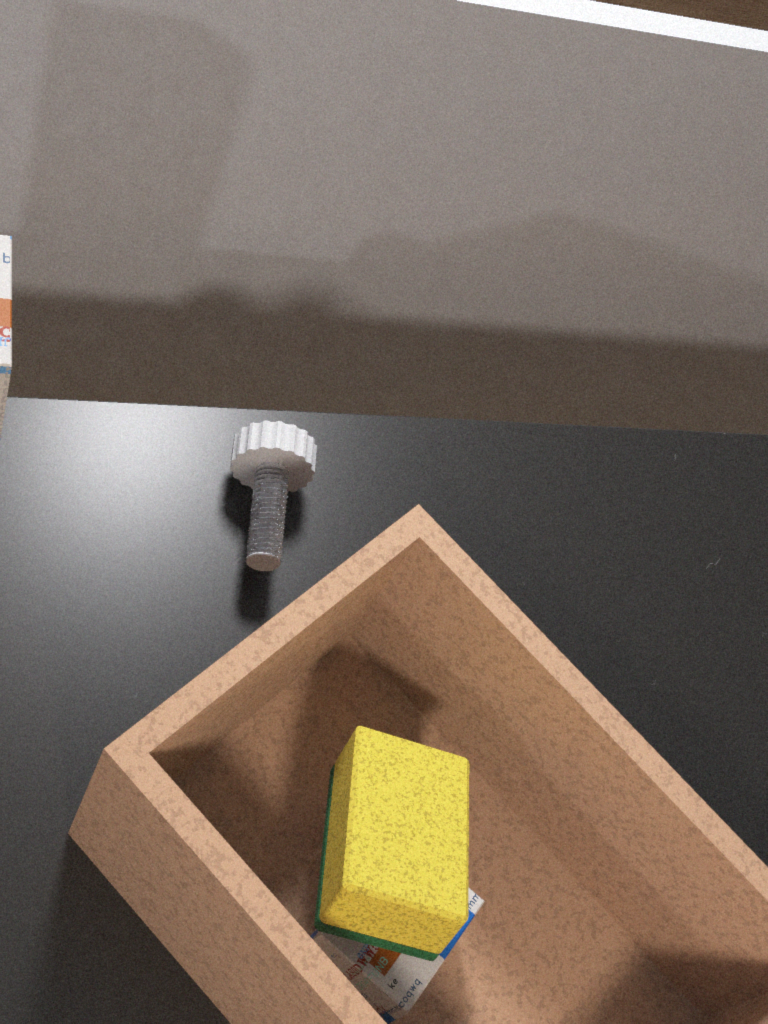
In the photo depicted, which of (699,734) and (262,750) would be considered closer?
(262,750)

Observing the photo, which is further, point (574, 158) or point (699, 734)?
point (574, 158)

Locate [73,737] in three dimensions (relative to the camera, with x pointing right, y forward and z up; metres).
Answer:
(-0.156, 0.681, -0.113)

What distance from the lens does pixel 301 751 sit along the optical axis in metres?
0.713

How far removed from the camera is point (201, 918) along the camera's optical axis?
0.587 meters

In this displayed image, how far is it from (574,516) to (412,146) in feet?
0.894

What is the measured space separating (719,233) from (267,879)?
2.054 ft

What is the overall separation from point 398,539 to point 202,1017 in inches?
9.53

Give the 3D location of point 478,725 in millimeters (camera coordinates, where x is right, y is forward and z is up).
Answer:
(50, 713, -112)

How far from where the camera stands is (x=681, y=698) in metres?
0.809

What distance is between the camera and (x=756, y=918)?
0.635 m

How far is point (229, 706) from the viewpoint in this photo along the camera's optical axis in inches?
24.81

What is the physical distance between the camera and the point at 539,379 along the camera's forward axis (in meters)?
1.188

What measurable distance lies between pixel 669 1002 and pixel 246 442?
1.228 ft

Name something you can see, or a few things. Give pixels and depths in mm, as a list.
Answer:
- bolt [270,479]: 754 mm

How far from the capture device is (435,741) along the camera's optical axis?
0.740 m

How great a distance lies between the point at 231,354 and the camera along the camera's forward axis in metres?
1.086

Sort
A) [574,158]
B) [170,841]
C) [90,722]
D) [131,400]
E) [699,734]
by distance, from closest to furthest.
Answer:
[170,841]
[90,722]
[699,734]
[574,158]
[131,400]
